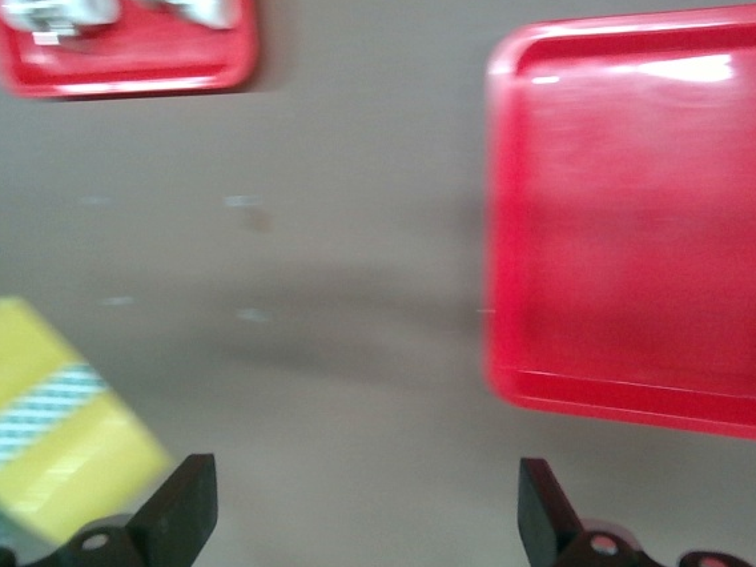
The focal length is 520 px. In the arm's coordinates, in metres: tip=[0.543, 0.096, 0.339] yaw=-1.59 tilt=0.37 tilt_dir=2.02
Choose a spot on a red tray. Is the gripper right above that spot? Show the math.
Red tray: at (659, 246)
Going straight down, the gripper lands at: (507, 254)
Gap right in the picture: about 0.125 m
Gap up in the picture: about 0.008 m
Picture right, in the arm's axes = (cos(yaw), sin(yaw)) = (cos(-1.59), sin(-1.59)) = (-0.019, -1.000)
Picture up, in the arm's axes = (-sin(yaw), cos(yaw)) = (1.000, -0.019)
Move = gap right * picture right + gap up * picture up = 0.125 * (-0.019, -1.000) + 0.008 * (1.000, -0.019) = (0.006, -0.125) m
New position = tip + move = (0.543, 0.096) + (0.006, -0.125) = (0.549, -0.029) m
Length of the move = sqrt(0.006^2 + (-0.125)^2) = 0.125 m
Lined up (within 0.02 m)? 0.125 >= 0.02, so no
